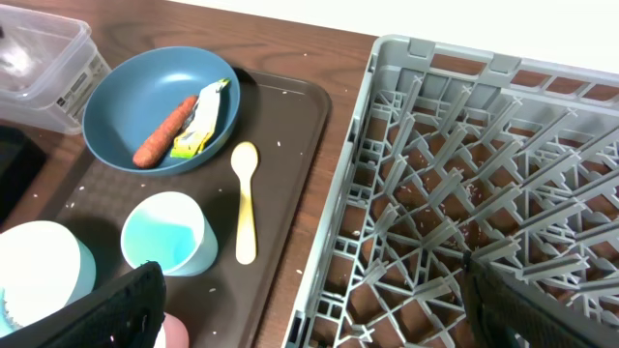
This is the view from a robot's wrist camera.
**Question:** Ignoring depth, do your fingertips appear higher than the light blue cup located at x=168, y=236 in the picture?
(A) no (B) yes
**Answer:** (A) no

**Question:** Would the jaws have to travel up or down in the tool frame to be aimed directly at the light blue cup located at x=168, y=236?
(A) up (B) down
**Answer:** (B) down

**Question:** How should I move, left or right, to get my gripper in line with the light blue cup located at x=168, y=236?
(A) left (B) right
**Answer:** (A) left

